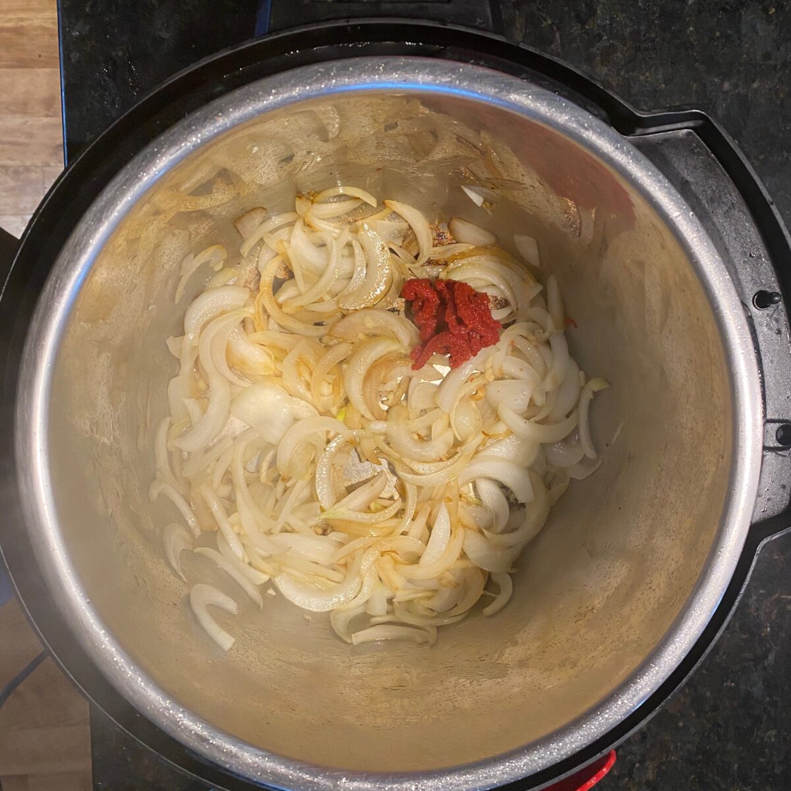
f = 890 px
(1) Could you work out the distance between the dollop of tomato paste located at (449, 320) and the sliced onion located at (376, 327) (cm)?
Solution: The distance separating the dollop of tomato paste located at (449, 320) and the sliced onion located at (376, 327) is roughly 4.0 cm.
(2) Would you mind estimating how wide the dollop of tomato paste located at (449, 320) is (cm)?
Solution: A gripper closing on the dollop of tomato paste located at (449, 320) needs an opening of about 5.0 cm.
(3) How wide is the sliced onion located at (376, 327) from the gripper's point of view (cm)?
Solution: The sliced onion located at (376, 327) has a width of 1.4 cm.
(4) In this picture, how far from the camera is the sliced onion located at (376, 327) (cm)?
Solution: The range from the camera to the sliced onion located at (376, 327) is 45.8 cm.
